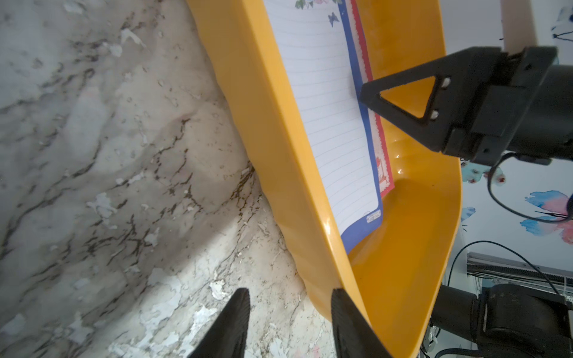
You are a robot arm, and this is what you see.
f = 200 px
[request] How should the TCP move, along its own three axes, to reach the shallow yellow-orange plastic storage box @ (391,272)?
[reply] right 9.9 cm, down 7.4 cm, forward 7.5 cm
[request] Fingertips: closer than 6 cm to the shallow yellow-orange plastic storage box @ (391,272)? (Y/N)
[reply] N
